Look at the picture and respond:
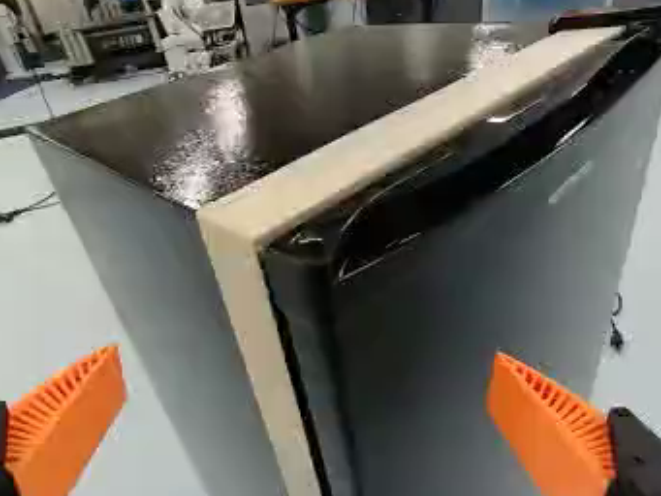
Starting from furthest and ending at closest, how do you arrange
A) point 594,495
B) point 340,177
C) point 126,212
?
point 126,212, point 340,177, point 594,495

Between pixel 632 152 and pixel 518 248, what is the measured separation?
206mm

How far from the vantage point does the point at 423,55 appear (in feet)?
1.491

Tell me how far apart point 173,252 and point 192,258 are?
0.027 m

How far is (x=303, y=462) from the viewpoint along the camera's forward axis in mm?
294

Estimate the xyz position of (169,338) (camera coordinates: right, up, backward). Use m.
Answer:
(-0.138, -0.078, -0.392)

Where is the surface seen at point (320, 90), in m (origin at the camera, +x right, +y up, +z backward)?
(-0.008, 0.133, -0.394)

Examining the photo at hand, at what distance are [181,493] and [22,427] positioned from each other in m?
0.913

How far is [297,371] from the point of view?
0.244 metres

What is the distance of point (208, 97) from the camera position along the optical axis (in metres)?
0.426

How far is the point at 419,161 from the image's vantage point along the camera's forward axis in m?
0.243

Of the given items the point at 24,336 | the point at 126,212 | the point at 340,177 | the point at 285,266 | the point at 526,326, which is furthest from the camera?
the point at 24,336

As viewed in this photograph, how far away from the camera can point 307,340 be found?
0.209 meters

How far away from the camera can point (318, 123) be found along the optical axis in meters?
0.318

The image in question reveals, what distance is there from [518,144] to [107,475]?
3.433 ft

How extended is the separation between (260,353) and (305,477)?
0.109 metres

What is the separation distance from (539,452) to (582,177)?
10.12 inches

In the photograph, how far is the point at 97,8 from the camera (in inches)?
273.03

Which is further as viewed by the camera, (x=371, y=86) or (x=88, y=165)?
(x=371, y=86)

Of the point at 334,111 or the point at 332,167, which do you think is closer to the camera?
the point at 332,167

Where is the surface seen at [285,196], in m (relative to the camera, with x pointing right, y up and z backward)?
(-0.022, 0.025, -0.227)

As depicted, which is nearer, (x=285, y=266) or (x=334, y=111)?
(x=285, y=266)

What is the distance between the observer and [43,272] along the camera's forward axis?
1.737m
